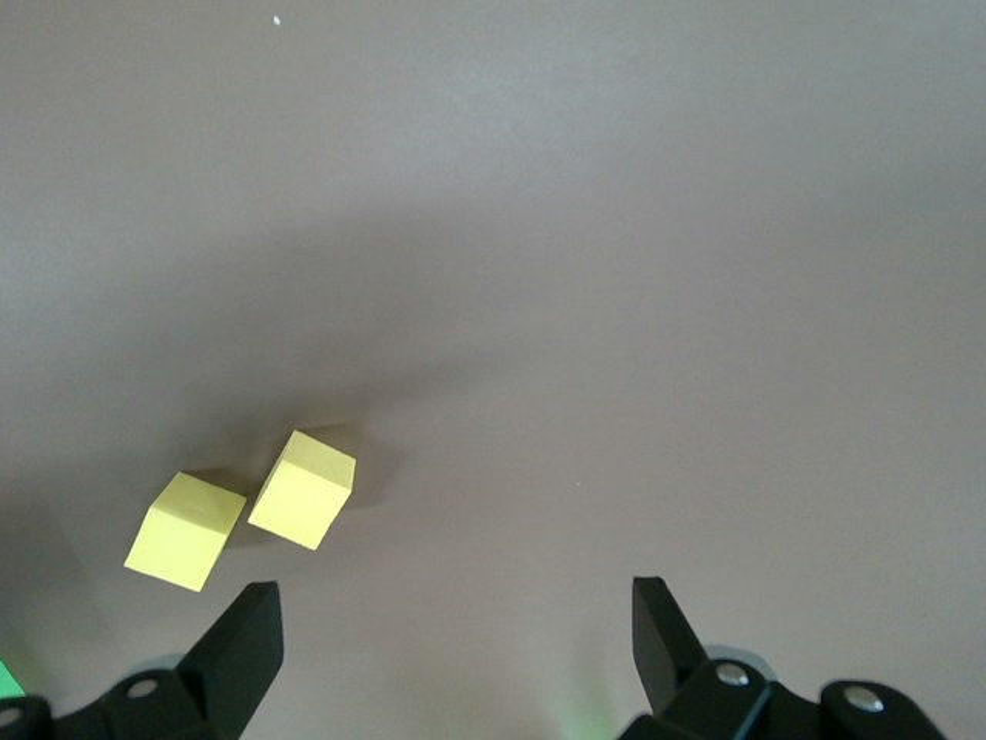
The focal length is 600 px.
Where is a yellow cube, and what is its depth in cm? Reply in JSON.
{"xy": [187, 528], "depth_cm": 47.0}
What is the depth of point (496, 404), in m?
0.535
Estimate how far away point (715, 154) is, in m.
0.490
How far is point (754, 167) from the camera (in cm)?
49.6
